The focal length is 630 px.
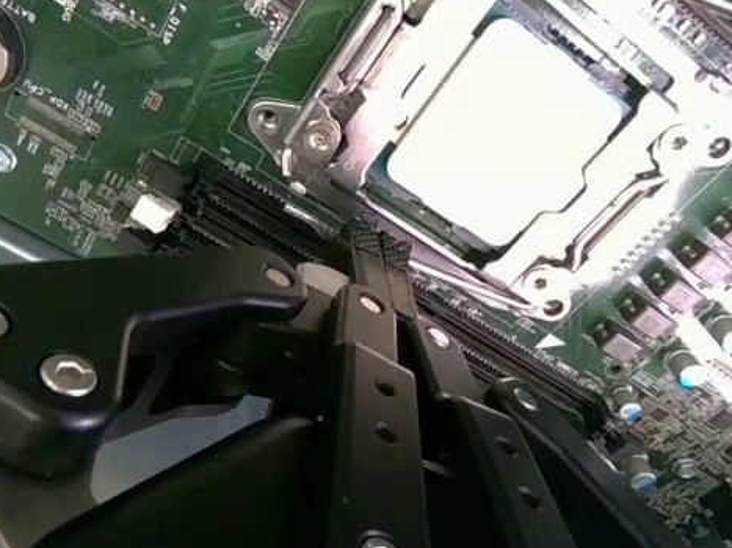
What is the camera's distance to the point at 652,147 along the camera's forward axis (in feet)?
0.499

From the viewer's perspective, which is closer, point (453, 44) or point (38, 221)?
point (453, 44)

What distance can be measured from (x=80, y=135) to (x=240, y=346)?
0.270 feet

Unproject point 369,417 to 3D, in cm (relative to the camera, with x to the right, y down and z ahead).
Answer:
(0.0, 1.9, 8.4)

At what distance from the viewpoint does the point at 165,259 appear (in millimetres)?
100

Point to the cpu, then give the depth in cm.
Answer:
(507, 127), 14.6 cm

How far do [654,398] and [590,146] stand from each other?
0.299 ft

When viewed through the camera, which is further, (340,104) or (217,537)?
(340,104)

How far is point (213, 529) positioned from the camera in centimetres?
6.4

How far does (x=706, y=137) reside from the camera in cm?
15.5

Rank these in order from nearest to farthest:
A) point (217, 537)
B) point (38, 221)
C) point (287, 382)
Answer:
point (217, 537), point (287, 382), point (38, 221)

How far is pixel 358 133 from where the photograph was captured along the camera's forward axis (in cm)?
14.5

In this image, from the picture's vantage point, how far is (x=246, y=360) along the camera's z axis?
0.107 m

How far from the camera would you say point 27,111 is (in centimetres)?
14.7

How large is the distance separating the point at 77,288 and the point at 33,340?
1.4cm

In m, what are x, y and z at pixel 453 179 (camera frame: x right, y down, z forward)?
(0.021, -0.022, 0.151)

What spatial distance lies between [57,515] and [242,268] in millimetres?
55

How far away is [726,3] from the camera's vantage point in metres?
0.141
